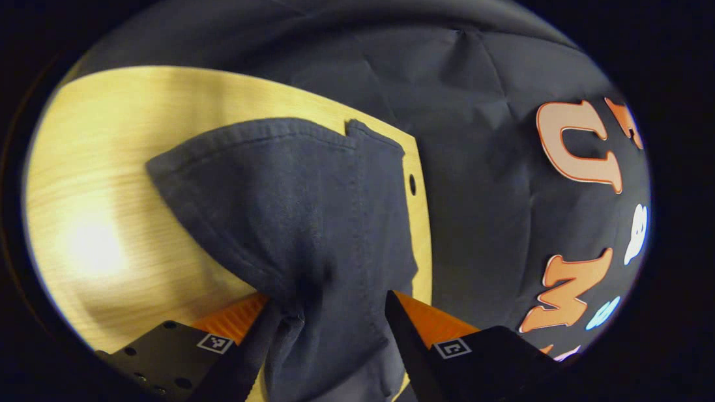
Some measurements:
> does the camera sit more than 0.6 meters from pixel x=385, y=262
No
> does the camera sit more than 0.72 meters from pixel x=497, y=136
No
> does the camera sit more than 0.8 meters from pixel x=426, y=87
No
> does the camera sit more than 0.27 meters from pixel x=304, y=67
Yes
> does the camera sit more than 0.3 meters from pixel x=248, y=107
No
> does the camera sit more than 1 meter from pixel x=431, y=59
No
